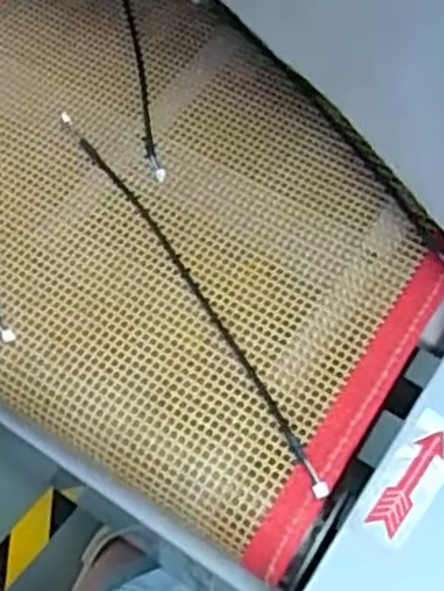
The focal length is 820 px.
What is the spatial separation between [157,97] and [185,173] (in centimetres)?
6.4

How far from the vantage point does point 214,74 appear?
53.6 cm

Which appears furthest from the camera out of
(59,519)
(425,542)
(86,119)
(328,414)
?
(59,519)

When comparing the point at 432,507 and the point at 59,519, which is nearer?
the point at 432,507

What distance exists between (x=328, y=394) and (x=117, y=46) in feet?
0.928

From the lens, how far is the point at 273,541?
39.8cm

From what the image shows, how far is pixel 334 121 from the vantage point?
1.715ft

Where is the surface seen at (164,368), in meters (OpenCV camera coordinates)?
(-0.031, 0.039, 0.441)

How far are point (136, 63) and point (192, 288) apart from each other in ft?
0.587

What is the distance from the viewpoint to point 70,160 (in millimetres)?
504

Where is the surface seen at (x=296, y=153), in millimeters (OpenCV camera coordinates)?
(46, -88, 506)

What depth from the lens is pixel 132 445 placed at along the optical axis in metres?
0.421

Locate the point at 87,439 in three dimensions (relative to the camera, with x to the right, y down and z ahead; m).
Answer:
(-0.071, 0.076, 0.430)

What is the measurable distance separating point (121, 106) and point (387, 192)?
0.578 ft

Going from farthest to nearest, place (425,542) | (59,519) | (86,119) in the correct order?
(59,519) > (86,119) > (425,542)

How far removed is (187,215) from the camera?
48.5 cm

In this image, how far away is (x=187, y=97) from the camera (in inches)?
20.70

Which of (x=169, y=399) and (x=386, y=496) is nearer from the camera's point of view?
(x=386, y=496)

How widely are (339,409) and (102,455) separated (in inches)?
4.96

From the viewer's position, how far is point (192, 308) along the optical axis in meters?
0.455

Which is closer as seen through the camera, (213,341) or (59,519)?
(213,341)

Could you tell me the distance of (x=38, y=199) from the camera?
1.630 ft

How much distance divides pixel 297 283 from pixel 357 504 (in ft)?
0.435
